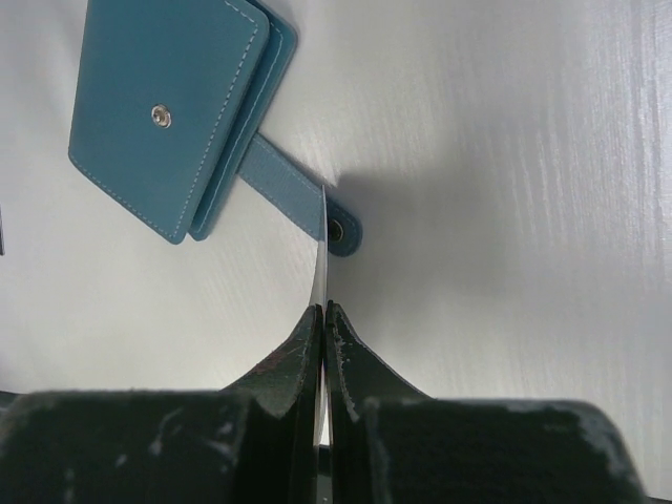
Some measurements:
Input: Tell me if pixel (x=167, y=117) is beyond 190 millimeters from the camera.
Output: no
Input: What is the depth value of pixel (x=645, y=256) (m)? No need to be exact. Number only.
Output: 0.12
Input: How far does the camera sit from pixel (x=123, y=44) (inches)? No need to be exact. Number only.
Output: 6
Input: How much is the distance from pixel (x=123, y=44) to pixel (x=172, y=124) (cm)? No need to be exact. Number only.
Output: 3
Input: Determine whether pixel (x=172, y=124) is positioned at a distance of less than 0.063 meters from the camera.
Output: no
